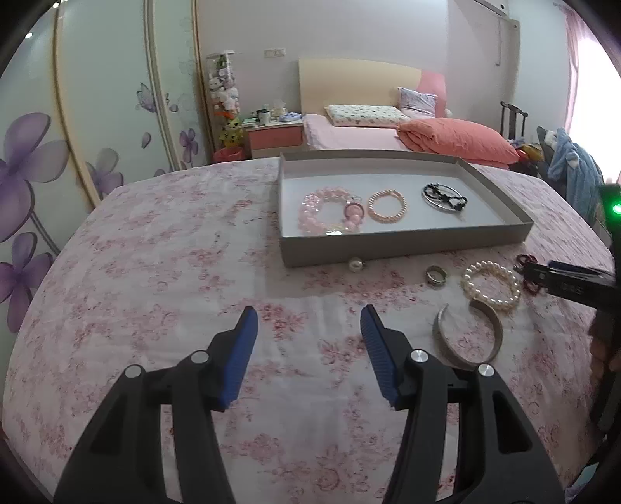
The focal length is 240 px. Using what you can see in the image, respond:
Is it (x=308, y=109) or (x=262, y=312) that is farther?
(x=308, y=109)

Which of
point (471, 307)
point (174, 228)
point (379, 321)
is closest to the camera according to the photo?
point (379, 321)

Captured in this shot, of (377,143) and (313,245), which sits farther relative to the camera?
(377,143)

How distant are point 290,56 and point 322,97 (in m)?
0.51

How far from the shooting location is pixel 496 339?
143mm

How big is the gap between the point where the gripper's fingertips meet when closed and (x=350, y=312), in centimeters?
5.9

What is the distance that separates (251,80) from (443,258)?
223.0cm

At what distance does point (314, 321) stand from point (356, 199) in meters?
0.17

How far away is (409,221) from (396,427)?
8.48 inches

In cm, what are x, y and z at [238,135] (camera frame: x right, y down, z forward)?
(-61.5, -101.3, 180.7)

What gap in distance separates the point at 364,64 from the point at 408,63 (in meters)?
0.48

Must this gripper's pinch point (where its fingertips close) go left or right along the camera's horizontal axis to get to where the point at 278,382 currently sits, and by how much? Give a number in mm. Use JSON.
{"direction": "left", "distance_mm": 20}

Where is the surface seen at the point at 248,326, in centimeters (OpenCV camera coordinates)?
(-2.8, 3.4, 10.4)

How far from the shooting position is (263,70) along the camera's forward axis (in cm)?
163.3

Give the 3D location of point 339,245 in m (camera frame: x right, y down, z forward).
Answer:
(0.025, -0.006, 0.200)

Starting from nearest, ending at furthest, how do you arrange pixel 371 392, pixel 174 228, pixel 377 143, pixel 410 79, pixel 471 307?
pixel 371 392
pixel 471 307
pixel 174 228
pixel 377 143
pixel 410 79

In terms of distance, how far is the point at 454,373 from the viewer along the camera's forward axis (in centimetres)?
6.8

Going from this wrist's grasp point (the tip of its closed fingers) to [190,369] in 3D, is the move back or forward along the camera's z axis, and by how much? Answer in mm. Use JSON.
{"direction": "back", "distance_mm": 65}

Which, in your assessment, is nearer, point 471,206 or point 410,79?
point 471,206

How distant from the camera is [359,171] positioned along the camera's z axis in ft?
1.16

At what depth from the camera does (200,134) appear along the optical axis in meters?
1.72

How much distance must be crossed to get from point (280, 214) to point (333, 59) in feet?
7.08

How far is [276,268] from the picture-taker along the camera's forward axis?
0.703 ft

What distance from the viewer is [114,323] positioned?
0.536 ft

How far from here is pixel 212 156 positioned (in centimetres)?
203.8

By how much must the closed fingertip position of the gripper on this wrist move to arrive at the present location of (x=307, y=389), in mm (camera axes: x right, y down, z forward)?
(-1, 53, 5)

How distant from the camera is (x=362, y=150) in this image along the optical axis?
34.5cm
